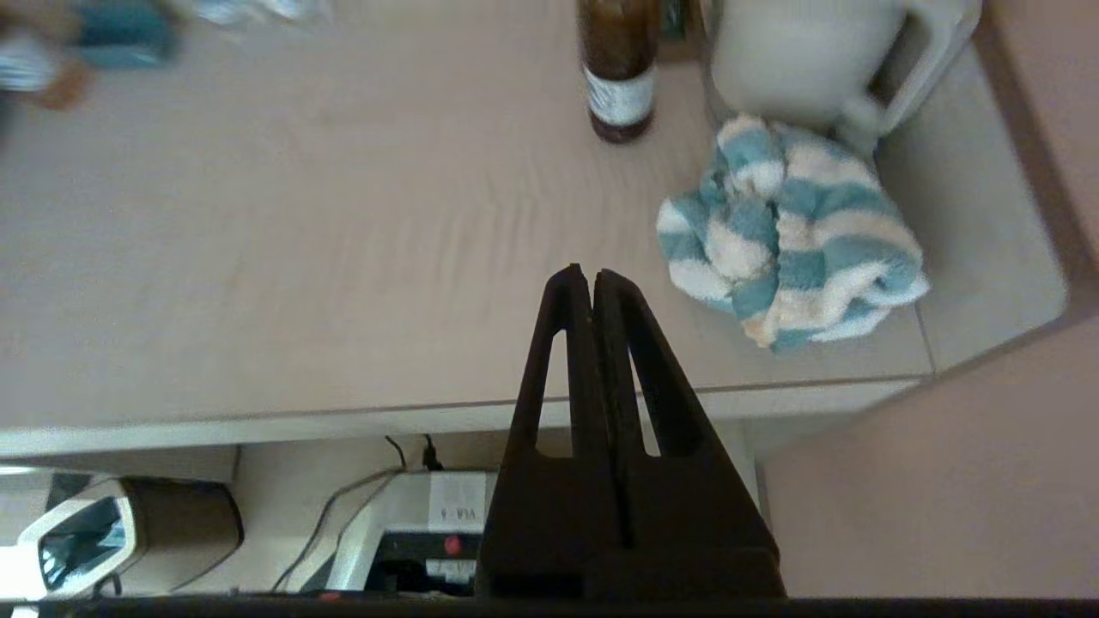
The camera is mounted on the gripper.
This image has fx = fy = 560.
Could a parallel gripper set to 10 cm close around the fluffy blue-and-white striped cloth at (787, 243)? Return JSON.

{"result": false}

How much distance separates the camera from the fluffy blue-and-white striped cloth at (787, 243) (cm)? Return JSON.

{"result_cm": 40.9}

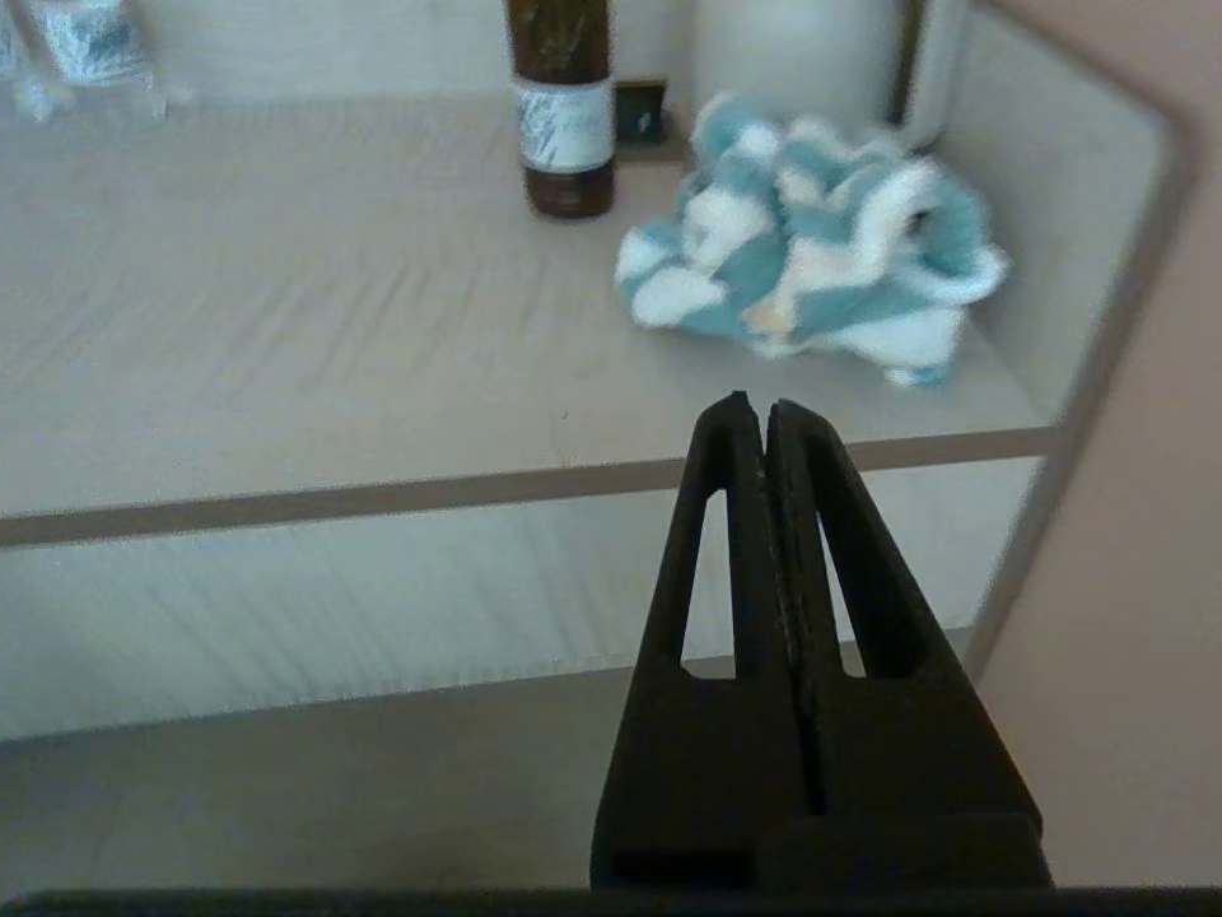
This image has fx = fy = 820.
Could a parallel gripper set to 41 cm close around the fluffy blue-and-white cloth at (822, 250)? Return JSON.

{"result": true}

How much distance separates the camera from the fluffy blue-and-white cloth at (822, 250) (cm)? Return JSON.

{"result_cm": 38.0}

